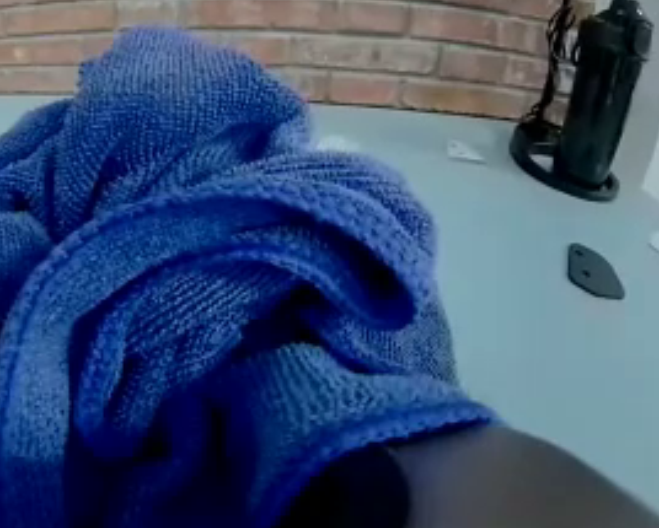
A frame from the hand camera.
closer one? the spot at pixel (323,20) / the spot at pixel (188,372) the spot at pixel (188,372)
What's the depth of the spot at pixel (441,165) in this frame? 463mm
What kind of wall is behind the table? A brick wall
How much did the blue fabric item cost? Can't tell from the photo
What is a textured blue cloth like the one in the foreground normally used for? It is normally used for wiping, drying or cleaning things.
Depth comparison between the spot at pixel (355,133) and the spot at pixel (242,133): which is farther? the spot at pixel (355,133)
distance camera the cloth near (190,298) 81mm
